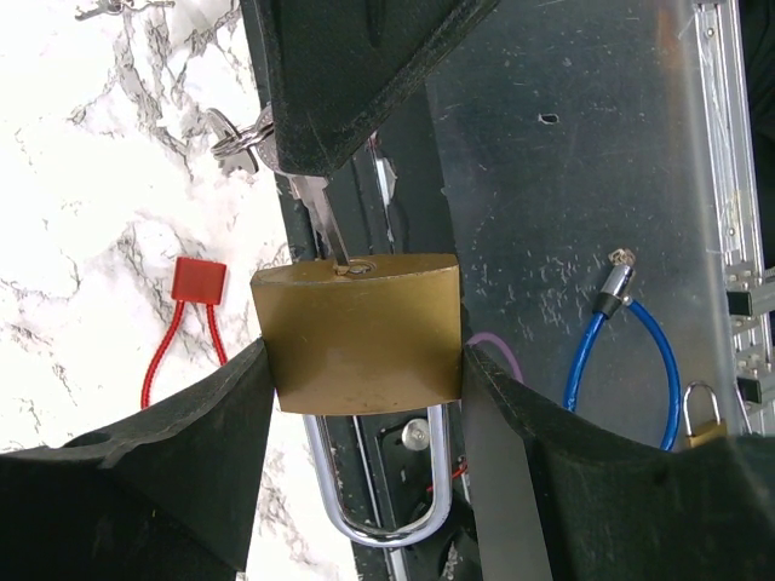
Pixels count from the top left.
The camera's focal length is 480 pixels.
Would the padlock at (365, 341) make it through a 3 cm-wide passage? no
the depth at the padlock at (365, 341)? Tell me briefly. Close to 12.9 cm.
